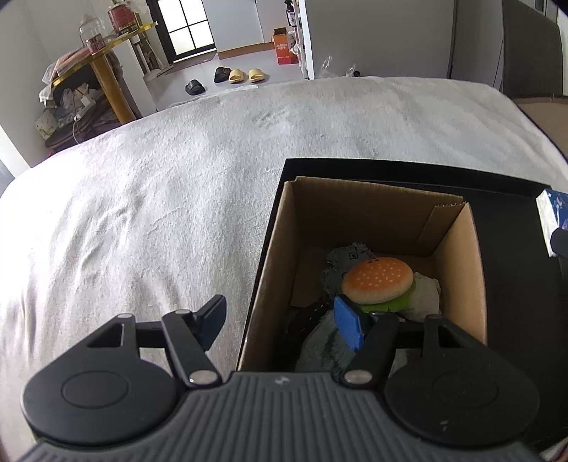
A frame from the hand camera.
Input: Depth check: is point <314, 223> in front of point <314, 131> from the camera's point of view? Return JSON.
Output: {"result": true}
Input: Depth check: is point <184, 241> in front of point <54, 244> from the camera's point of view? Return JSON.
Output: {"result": true}
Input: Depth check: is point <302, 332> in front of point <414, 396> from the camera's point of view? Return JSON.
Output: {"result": false}
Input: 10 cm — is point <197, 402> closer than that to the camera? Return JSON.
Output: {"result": true}
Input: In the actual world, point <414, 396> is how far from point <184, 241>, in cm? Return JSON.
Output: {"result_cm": 31.2}
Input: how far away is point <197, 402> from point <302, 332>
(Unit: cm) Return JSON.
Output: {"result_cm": 13.9}
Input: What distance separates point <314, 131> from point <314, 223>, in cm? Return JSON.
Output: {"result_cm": 24.5}
